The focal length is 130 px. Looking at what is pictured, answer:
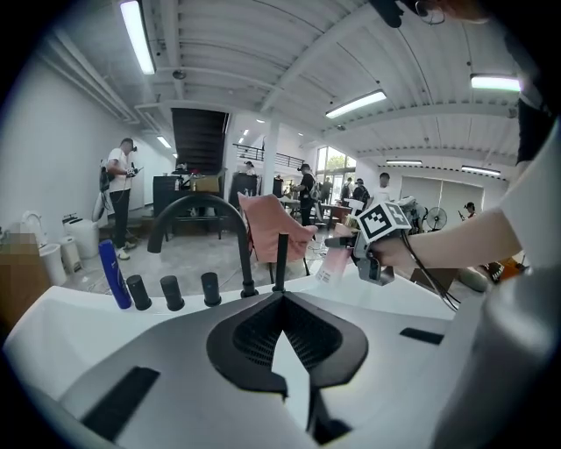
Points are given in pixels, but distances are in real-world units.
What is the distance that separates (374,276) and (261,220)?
2.886 feet

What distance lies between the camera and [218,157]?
3.284m

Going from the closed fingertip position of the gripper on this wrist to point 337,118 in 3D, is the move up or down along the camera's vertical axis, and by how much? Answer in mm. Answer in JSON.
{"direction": "up", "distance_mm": 2531}

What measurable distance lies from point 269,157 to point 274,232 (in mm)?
2305

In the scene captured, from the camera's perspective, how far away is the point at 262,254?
3.661ft

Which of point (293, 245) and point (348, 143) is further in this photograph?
point (348, 143)

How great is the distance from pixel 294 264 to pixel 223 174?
210.1cm

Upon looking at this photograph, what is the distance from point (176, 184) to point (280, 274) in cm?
262.7

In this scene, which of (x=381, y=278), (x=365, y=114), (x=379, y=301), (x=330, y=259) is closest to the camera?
(x=381, y=278)

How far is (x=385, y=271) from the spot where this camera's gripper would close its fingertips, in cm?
26.8

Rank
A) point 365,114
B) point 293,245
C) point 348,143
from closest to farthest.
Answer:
point 293,245 → point 365,114 → point 348,143

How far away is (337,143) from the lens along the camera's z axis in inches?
141.14

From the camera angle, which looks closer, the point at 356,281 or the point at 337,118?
the point at 356,281

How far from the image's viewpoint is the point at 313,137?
3.144m

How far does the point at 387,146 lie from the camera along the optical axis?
3029 mm

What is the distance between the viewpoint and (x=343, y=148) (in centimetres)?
375.0

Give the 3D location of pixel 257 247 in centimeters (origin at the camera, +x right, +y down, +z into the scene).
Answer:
(-20.5, 20.2, 113.5)

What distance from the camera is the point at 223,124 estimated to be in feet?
8.368

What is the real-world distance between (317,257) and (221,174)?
233.8cm

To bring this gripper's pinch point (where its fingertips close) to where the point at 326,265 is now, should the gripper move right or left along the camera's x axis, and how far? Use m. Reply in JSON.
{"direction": "right", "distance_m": 0.130}

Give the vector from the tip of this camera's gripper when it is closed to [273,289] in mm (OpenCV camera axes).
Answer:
(-32, 156, 287)

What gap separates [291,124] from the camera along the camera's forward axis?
2.710 m

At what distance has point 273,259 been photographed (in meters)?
1.074

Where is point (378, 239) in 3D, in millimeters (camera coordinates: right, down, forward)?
(197, 30, 229)

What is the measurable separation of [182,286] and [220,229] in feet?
4.403

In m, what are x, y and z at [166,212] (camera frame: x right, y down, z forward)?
(-0.186, -0.020, 0.175)

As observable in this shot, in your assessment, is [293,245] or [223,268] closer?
[293,245]
